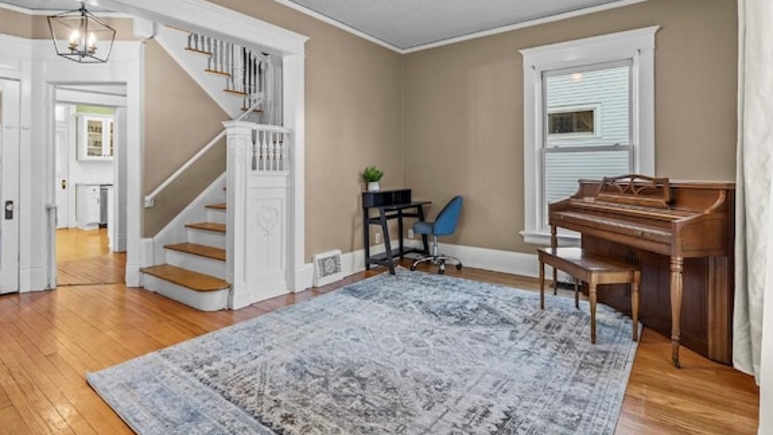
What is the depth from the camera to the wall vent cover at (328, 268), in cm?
416.6
